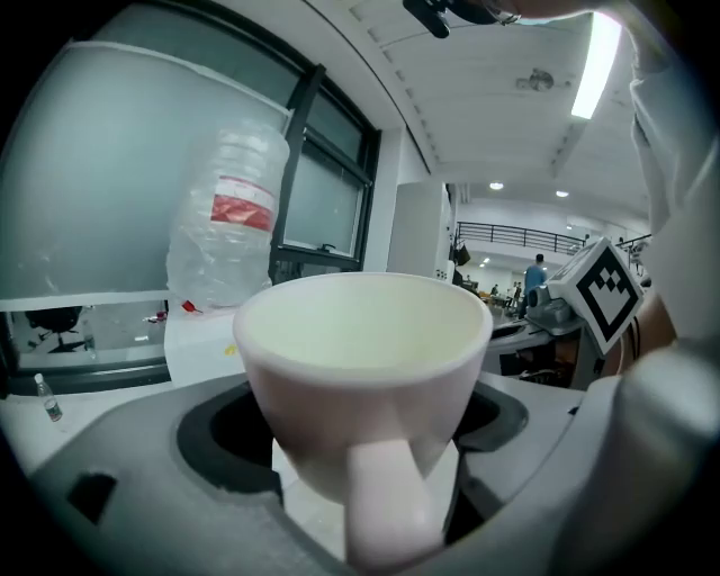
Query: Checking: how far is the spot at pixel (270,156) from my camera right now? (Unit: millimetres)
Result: 313 millimetres
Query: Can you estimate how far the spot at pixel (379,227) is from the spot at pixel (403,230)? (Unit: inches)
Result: 8.7 inches
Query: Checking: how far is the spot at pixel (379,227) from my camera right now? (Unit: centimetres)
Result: 147.2 centimetres
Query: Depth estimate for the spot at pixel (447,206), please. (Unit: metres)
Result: 1.364 metres
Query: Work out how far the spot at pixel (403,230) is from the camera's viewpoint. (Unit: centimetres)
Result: 136.9 centimetres
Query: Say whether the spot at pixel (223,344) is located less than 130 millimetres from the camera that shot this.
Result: No
